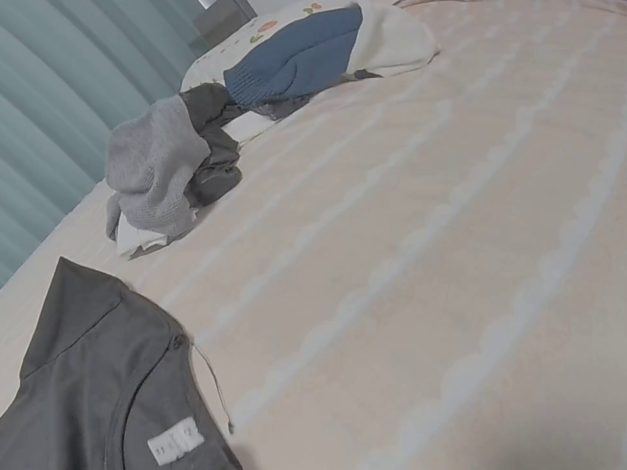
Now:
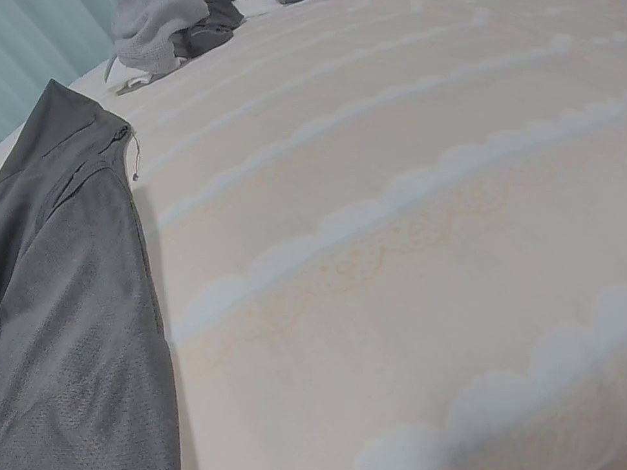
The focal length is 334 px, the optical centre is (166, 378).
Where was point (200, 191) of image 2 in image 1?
out of view
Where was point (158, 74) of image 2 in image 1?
[175, 235]
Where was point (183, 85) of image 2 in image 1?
[221, 255]
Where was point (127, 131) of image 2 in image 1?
[182, 338]
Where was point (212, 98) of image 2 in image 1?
[280, 289]
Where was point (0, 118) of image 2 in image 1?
out of view
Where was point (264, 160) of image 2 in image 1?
[419, 436]
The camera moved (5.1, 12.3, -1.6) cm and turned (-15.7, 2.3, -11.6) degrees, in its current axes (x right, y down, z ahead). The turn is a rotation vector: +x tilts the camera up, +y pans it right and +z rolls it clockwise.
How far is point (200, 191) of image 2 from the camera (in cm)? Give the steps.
In image 1: out of view, so can't triangulate
Estimated depth ≈ 16.3 cm
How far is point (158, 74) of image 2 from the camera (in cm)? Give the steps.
In image 1: (175, 235)
Lens distortion: too large to triangulate
Estimated depth ≈ 33.1 cm
